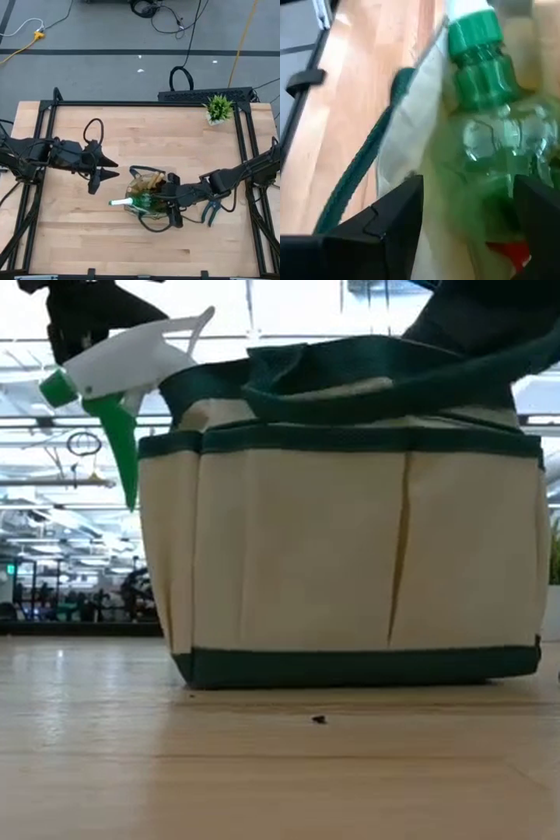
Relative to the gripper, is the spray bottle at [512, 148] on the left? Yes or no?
No.
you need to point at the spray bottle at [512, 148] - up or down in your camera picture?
Up.
